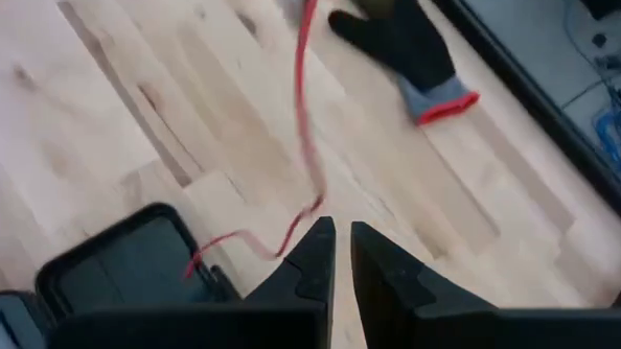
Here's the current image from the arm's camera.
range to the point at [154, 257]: 24 centimeters.
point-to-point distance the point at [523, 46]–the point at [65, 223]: 195 centimeters.
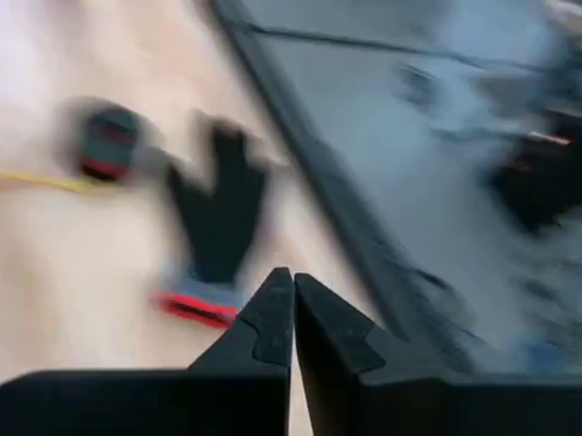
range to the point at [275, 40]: 203 centimeters.
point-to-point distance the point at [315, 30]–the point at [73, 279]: 233 centimeters.
